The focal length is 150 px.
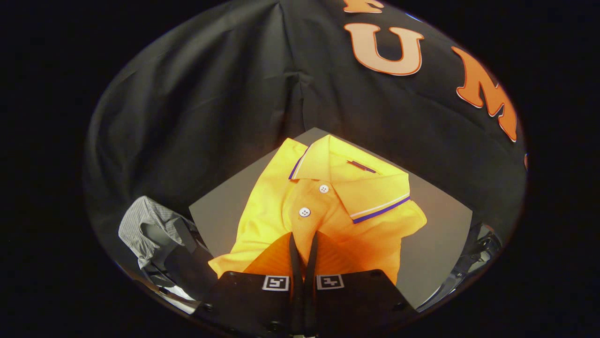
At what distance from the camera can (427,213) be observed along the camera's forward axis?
0.173 meters

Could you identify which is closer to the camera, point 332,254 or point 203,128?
point 332,254

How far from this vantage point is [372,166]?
23.5 centimetres

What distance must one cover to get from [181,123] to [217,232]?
51.5cm

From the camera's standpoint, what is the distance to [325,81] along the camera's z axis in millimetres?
607

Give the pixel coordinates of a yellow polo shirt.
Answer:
(328,206)

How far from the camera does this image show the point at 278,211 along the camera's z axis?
17.6cm

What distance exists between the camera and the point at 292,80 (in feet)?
1.960

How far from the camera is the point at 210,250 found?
0.164 metres

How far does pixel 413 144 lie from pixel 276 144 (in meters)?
0.674

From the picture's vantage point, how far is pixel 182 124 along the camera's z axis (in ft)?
1.358

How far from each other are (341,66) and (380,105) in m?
0.267

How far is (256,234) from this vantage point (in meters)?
0.158

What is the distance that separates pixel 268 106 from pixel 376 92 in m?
0.481

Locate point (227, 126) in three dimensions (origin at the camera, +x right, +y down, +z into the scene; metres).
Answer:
(-0.320, -0.233, 0.559)

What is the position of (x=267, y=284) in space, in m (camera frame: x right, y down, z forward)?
(-0.019, 0.065, 0.059)

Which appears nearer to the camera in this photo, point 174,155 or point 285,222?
point 285,222
